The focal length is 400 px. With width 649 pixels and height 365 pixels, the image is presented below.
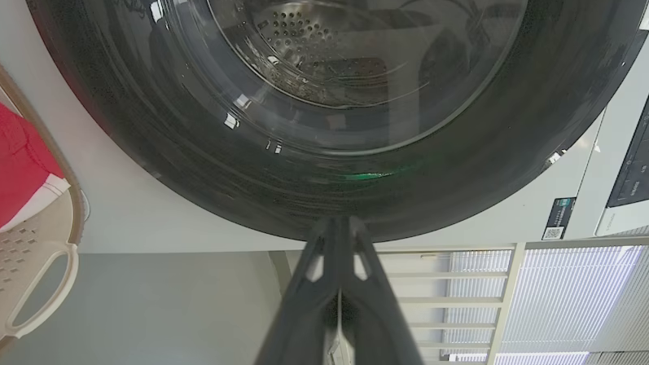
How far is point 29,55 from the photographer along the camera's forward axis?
0.407 meters

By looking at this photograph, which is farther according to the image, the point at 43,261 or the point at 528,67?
the point at 43,261

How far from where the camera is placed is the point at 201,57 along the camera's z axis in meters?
0.406

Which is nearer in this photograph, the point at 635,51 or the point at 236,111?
the point at 635,51

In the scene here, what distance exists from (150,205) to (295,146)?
0.192m

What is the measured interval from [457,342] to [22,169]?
2.040 metres

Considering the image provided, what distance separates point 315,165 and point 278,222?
0.076 m

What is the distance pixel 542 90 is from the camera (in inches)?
13.46

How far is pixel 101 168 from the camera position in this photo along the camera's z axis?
1.522ft

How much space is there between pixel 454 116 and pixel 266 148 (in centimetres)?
20.5

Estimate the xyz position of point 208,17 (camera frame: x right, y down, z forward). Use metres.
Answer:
(-0.112, -0.161, 0.389)

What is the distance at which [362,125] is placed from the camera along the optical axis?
435 mm

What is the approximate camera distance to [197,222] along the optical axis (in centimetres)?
47.9

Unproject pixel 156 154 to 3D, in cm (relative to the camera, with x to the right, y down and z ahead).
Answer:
(-16.3, -2.7, 39.1)

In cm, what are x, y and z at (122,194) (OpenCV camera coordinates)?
(-24.1, 1.4, 47.7)

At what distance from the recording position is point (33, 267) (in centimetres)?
46.5

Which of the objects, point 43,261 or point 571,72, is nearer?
point 571,72

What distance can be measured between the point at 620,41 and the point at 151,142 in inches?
16.16

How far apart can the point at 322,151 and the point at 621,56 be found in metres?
0.286

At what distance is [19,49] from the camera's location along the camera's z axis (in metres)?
0.406

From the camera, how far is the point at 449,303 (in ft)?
6.083
